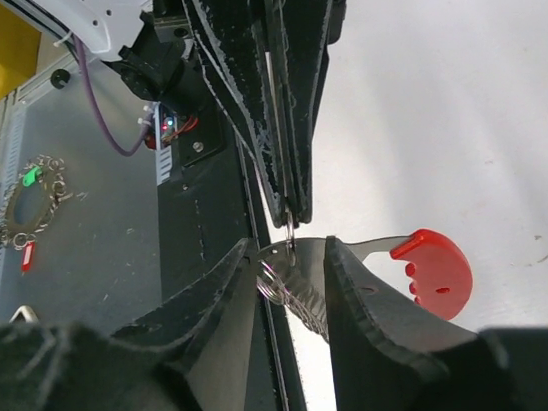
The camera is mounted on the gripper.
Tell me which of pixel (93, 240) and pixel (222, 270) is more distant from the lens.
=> Pixel (93, 240).
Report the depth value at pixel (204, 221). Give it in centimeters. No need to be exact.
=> 53 cm.
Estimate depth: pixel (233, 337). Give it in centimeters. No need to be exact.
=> 9 cm.
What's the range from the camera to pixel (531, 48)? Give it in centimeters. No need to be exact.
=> 39 cm.
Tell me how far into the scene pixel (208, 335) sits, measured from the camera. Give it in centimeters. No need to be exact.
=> 7 cm.
